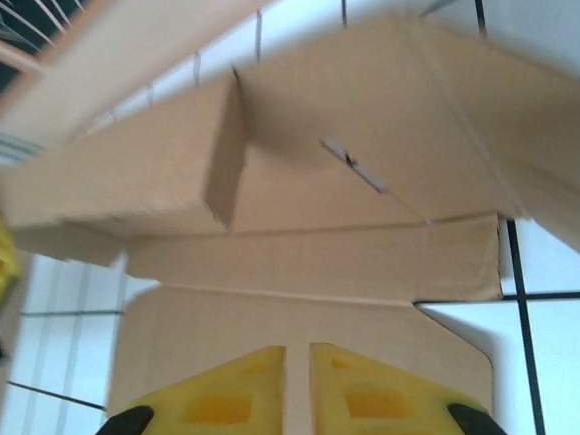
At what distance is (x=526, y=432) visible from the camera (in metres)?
0.18

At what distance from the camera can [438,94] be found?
0.416ft

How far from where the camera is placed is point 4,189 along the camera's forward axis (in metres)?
0.27

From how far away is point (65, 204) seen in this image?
188 millimetres

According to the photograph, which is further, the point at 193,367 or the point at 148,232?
the point at 148,232

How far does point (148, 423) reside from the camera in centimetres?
6.0

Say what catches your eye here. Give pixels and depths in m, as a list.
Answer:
- cardboard (370, 176): 0.195 m

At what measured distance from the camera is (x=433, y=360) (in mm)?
217

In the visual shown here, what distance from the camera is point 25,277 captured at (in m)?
0.66

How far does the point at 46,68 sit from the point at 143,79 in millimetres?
127

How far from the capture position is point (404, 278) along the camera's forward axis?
0.24 meters

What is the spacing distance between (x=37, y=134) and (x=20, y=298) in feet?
0.93

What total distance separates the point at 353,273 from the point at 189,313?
17.4cm

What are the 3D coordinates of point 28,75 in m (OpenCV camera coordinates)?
(-0.356, -0.193, 0.533)

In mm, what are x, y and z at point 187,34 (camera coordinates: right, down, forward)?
(-117, -210, 451)

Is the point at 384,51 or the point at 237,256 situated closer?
the point at 384,51

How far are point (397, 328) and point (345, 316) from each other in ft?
0.12

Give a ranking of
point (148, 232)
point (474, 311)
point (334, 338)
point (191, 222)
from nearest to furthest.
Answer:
point (474, 311) < point (334, 338) < point (191, 222) < point (148, 232)
